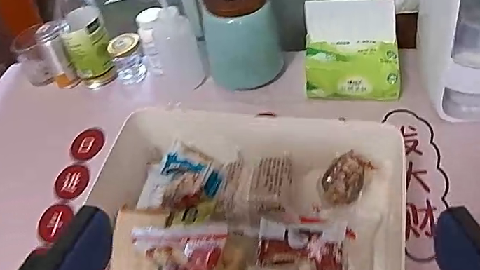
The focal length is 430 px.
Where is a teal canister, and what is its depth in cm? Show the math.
Pixel: (242, 36)
Edges: (205, 40), (276, 28)
Size in the image = sqrt((276 - 205)^2 + (40 - 28)^2) = 72 px
Actual size ≈ 9.8 cm
Distance from the camera = focal length * actual size / size in the image = 430 * 9.8 / 72 = 58.5 cm
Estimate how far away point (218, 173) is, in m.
0.493
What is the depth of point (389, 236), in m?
0.399
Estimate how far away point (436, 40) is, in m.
0.495
